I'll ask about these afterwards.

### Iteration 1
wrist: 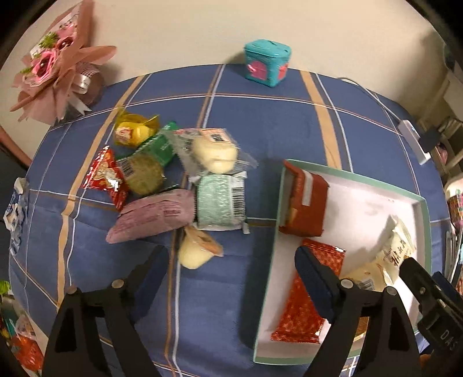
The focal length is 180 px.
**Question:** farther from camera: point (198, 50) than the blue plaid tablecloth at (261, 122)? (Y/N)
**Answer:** Y.

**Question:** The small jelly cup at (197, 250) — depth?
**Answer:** 6.5in.

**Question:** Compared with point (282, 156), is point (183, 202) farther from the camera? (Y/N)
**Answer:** N.


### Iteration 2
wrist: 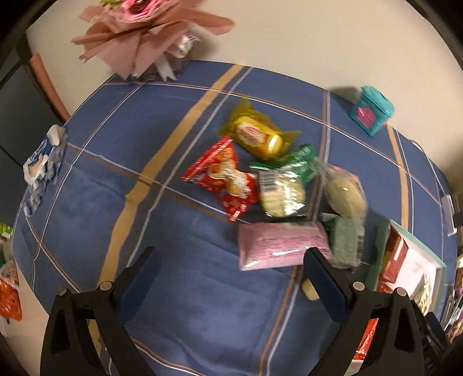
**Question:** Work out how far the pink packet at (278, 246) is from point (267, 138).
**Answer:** 5.1in.

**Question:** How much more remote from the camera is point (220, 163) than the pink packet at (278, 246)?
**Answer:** 1.5in.

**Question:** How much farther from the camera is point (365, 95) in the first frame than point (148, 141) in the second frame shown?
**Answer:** 2.0in.

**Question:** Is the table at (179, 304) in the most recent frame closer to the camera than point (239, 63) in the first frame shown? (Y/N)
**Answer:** Y.

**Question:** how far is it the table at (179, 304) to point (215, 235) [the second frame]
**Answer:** 3.6in.

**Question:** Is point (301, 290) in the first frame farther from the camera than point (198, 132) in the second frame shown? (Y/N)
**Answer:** N.

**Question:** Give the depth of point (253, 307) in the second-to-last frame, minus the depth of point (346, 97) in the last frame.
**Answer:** -6.2in.

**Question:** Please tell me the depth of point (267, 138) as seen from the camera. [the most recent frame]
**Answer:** 8.2in.

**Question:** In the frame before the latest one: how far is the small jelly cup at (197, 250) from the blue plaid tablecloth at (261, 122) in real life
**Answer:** 8.3in.

